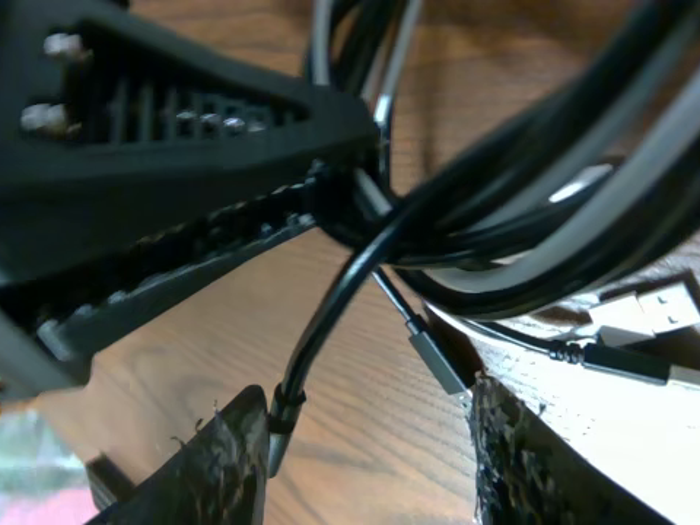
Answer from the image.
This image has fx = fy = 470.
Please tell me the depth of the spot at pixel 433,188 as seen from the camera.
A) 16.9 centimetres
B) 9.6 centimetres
B) 9.6 centimetres
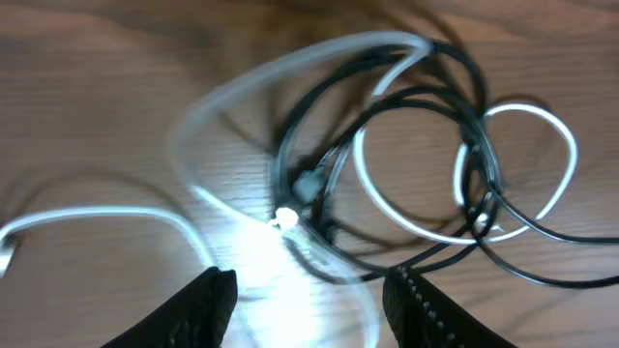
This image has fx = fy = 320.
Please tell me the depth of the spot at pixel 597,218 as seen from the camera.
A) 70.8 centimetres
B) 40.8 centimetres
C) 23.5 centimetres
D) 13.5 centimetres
C) 23.5 centimetres
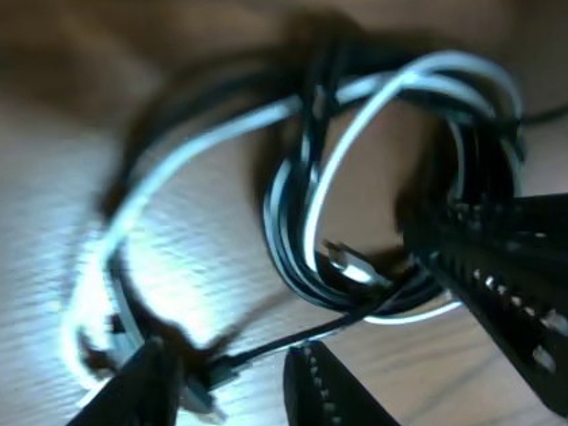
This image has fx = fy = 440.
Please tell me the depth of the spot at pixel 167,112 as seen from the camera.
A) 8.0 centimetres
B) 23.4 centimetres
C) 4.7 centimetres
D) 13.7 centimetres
D) 13.7 centimetres
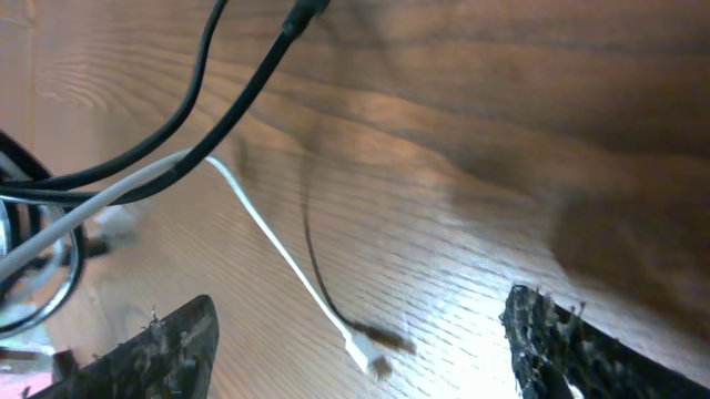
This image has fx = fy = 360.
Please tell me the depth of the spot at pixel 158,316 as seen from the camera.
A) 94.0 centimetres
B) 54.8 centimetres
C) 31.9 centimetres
C) 31.9 centimetres
